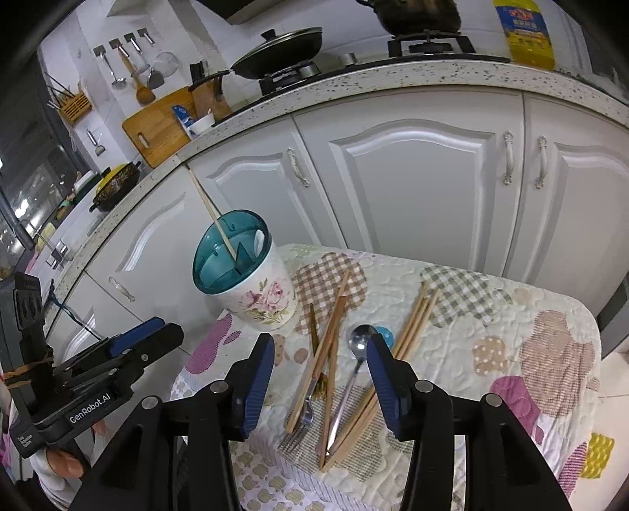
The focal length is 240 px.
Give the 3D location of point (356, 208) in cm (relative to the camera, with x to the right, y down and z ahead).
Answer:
(9.4, -16.9, 56.2)

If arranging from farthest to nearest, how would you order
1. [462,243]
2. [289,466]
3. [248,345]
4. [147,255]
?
[147,255] > [462,243] > [248,345] > [289,466]

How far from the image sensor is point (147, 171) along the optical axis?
2.639 feet

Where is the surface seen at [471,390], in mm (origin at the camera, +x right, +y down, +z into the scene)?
(161, 116, 195)

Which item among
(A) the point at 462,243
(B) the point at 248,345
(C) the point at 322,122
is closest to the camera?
(B) the point at 248,345

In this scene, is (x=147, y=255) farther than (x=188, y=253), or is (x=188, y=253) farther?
(x=188, y=253)

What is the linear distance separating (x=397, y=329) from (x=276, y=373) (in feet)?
0.54

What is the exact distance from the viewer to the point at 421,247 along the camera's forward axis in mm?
565

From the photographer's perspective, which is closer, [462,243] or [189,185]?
[462,243]

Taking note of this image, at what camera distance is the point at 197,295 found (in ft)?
2.56

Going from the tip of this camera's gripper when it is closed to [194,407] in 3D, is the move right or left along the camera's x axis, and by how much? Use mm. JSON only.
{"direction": "left", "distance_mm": 42}

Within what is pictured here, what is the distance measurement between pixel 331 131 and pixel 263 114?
146 mm

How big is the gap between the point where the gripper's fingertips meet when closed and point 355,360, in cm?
16.1

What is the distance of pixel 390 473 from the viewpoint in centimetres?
17.2

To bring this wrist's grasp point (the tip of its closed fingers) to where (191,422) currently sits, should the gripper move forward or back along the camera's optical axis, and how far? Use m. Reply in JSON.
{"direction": "back", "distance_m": 0.071}

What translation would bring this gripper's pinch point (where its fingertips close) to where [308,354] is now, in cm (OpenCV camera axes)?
(-1.3, 6.0, 17.1)

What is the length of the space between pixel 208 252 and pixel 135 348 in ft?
0.73

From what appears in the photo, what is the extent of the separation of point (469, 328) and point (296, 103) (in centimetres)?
45.7

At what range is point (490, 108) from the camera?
23.8cm

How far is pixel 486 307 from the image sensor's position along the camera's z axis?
0.24 metres

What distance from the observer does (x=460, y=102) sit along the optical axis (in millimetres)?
259

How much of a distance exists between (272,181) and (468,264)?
553 mm

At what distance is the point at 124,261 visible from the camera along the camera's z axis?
0.54 m

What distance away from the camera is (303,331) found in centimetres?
32.6

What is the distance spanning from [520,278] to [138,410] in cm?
72.1

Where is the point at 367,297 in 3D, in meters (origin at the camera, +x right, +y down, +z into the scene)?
(0.068, 0.025, 0.324)

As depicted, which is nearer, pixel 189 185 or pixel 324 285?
pixel 324 285
